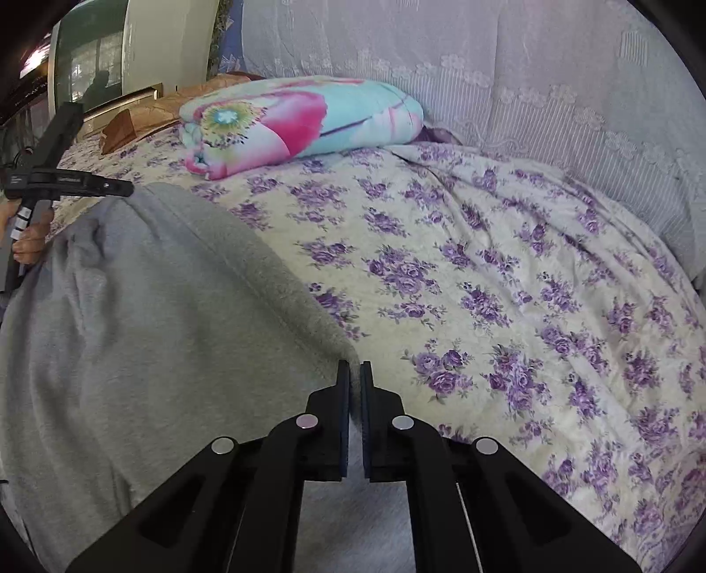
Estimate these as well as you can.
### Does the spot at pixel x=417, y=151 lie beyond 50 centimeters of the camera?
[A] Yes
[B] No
[B] No

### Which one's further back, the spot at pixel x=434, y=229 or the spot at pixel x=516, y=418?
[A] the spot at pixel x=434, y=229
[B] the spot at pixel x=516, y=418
[A] the spot at pixel x=434, y=229

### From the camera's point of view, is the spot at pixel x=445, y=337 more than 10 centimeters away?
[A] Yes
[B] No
[A] Yes

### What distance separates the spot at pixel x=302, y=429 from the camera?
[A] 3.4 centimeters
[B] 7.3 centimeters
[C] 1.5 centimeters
[B] 7.3 centimeters

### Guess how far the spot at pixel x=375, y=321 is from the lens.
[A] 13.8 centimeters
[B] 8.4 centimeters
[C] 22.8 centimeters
[C] 22.8 centimeters

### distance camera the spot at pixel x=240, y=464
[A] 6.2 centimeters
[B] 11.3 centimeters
[A] 6.2 centimeters

